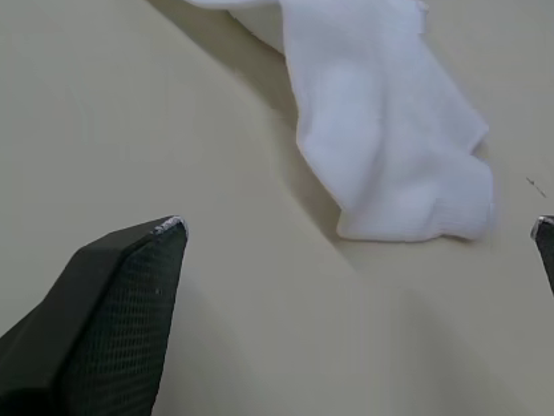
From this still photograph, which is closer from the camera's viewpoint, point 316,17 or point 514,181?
point 316,17

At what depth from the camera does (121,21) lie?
0.549 ft

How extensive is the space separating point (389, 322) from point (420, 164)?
0.185 ft

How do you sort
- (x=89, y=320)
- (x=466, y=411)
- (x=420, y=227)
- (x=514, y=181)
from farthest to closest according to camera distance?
1. (x=514, y=181)
2. (x=420, y=227)
3. (x=466, y=411)
4. (x=89, y=320)

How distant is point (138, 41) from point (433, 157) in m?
0.105

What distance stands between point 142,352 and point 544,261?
0.075 metres

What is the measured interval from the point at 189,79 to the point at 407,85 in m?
0.076

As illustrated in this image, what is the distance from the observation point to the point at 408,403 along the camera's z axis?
0.132 m

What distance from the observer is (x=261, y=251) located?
5.54 inches

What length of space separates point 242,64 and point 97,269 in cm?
12.2

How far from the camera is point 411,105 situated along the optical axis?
17.9cm

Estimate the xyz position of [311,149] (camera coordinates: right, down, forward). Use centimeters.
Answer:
(1.0, -1.6, 14.5)

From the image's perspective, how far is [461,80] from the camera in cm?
23.5

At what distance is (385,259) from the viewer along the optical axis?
0.157m

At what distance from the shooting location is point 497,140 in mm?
221

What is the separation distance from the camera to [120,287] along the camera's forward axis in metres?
0.072

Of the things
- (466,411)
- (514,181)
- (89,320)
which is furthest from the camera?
(514,181)

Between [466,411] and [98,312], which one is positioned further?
[466,411]

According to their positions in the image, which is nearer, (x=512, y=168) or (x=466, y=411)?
(x=466, y=411)

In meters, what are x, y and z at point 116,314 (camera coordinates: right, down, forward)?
(-0.021, 0.014, 0.071)

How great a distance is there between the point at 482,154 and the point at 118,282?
7.00 inches

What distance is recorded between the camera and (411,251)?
163 mm

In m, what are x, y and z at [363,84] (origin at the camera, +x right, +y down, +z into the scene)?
(0.027, -0.039, 0.160)
